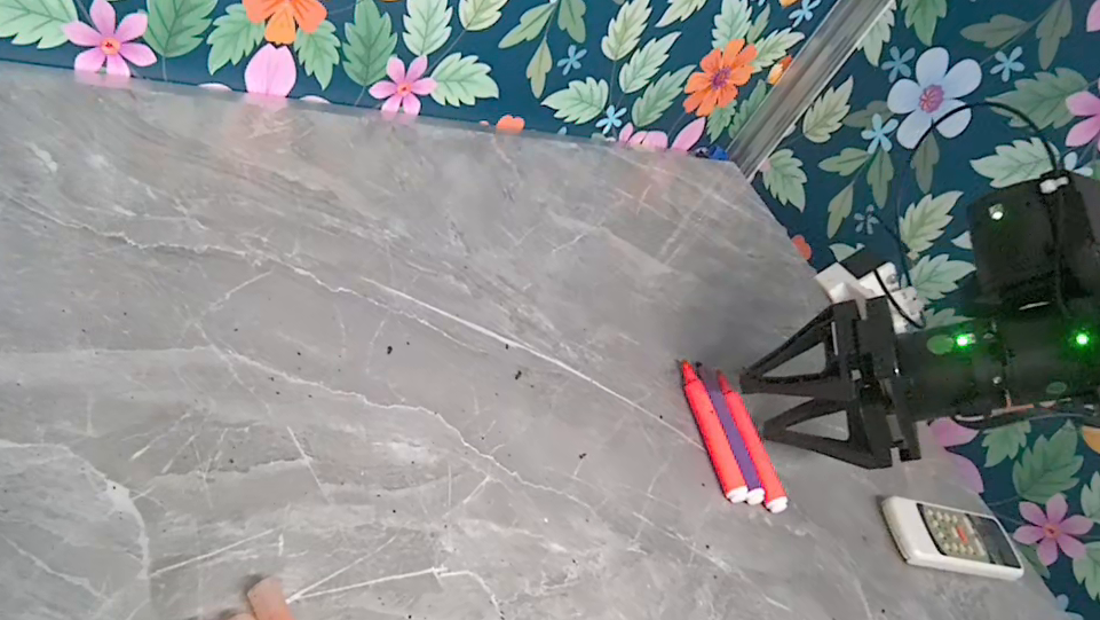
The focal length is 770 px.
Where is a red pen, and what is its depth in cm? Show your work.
Location: (693, 386)
Edge pixels: (683, 361), (740, 502)
Size in the image = sqrt((740 - 683)^2 + (502 - 361)^2) = 152 px
Real size ≈ 11.7 cm
Distance = focal length * real size / size in the image = 770 * 11.7 / 152 = 59.3 cm
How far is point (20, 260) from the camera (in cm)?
43.5
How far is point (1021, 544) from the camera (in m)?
0.76
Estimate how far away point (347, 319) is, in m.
0.51
